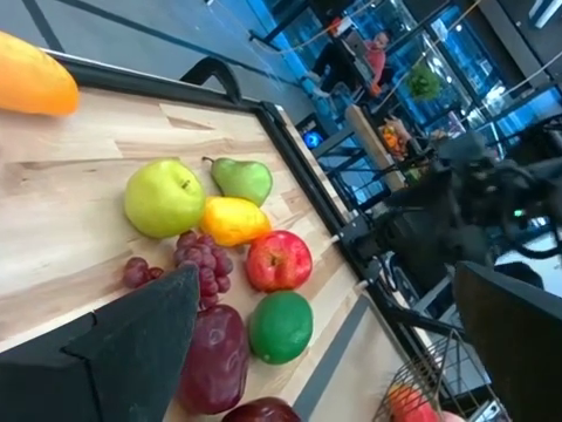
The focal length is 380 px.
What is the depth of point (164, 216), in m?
0.359
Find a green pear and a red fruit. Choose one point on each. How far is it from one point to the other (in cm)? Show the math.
Green pear: pixel (242, 177), depth ≈ 51.4 cm
Red fruit: pixel (279, 258), depth ≈ 45.6 cm
Offset across the image ≈ 11.5 cm
Depth offset = 51.4 − 45.6 = 5.8 cm
Distance = √(offset across the image² + depth offset²) = √(11.5² + 5.8²) = 12.9 cm
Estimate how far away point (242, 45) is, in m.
3.913
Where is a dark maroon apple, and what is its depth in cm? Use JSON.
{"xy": [216, 363], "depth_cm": 29.5}
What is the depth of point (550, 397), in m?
0.072
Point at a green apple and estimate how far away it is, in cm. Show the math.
Location: (164, 194)
Opposite edges: (124, 198), (204, 198)
Span in the image = 204 − 124 = 80 px
Physical span ≈ 7.4 cm
Distance from the camera = focal length × physical span / span in the image = 380 × 7.4 / 80 = 35.1 cm
